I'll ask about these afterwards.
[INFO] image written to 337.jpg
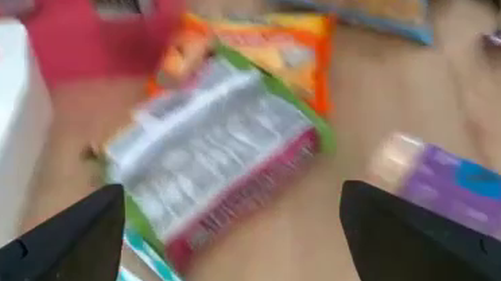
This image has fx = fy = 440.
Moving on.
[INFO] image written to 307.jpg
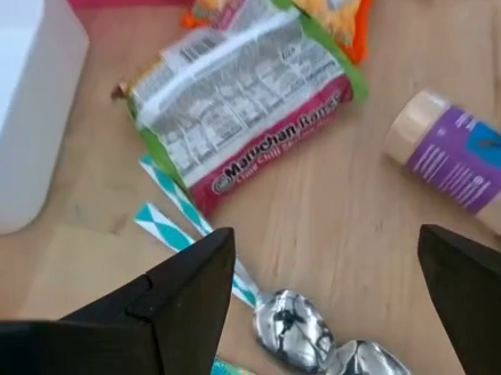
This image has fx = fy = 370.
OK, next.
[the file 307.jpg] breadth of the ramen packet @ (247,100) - 5.1 inches.
